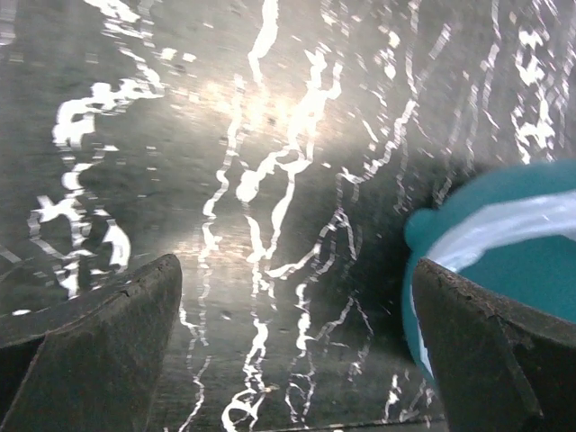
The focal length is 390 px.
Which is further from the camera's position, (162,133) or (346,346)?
(346,346)

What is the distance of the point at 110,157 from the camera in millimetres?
231

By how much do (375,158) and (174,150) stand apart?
0.14m

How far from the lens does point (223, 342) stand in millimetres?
273

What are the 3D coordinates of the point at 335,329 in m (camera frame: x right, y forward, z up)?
(0.037, 0.300, -0.089)

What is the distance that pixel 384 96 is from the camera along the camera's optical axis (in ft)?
0.92

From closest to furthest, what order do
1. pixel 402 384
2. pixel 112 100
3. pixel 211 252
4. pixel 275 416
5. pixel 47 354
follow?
1. pixel 47 354
2. pixel 112 100
3. pixel 211 252
4. pixel 275 416
5. pixel 402 384

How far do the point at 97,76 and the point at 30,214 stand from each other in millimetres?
87

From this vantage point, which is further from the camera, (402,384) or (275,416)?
(402,384)

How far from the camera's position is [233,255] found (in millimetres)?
265

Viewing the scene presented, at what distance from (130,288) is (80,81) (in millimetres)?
163

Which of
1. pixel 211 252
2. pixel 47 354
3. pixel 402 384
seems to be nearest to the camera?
pixel 47 354

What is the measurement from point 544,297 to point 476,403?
0.10 metres

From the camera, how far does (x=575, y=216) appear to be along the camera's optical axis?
14.6cm

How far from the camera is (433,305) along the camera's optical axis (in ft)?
0.41

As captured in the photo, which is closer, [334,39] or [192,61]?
[192,61]

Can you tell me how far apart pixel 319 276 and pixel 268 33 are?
0.17 meters

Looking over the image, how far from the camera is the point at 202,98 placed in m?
0.24

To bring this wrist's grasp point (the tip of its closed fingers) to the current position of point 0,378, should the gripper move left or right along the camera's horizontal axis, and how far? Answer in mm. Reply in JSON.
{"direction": "left", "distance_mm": 48}

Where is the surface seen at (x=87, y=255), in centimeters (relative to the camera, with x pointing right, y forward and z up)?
(-12.0, 23.6, -2.4)

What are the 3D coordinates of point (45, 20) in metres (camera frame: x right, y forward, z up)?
(-0.129, 0.210, 0.104)

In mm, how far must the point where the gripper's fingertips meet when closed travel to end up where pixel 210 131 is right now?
131

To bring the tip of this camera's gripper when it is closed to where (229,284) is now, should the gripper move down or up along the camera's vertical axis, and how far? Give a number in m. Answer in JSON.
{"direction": "down", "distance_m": 0.028}

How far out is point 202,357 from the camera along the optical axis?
27.0 cm

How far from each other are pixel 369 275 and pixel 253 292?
93 mm

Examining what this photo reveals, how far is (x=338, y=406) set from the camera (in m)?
0.32

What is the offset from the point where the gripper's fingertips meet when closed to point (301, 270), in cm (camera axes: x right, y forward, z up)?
(0.7, 13.3, -2.0)
